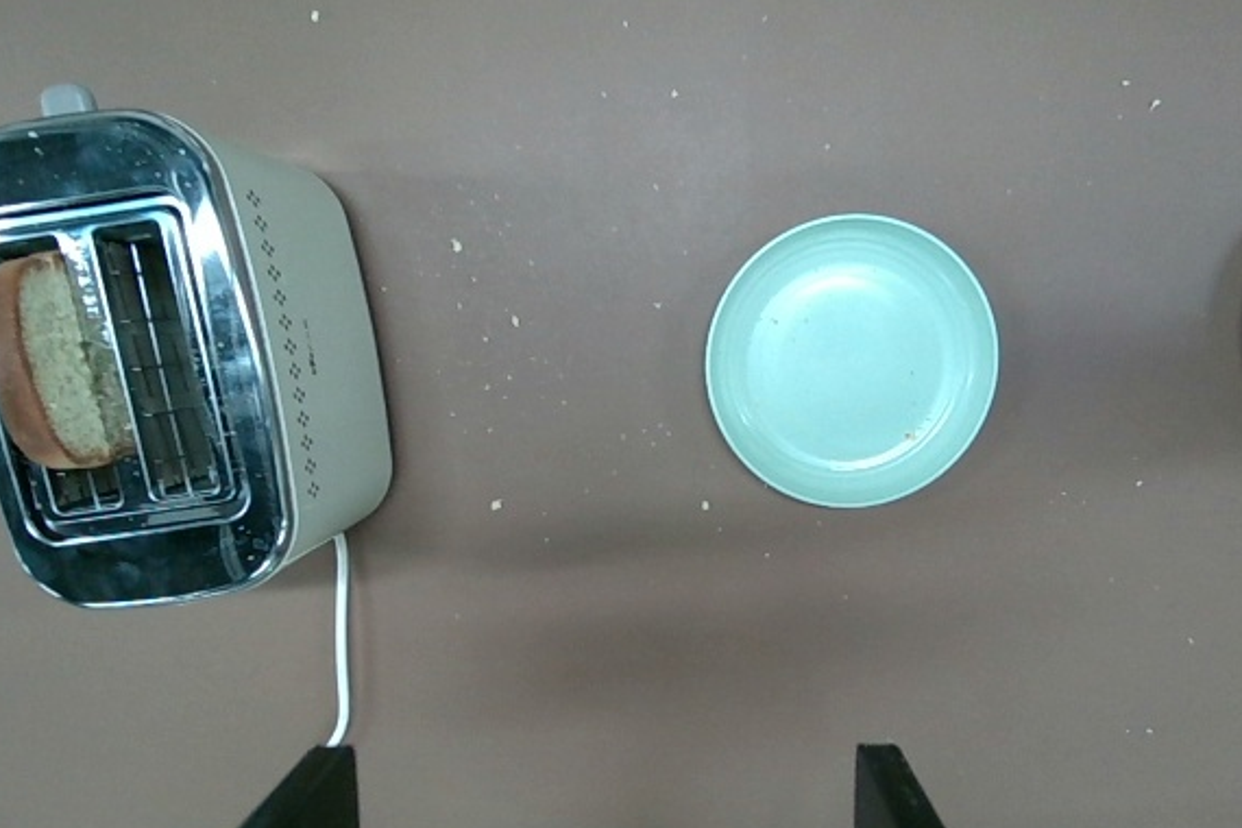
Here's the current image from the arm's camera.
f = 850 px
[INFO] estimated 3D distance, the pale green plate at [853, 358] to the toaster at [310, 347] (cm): 35
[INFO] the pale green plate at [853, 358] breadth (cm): 20
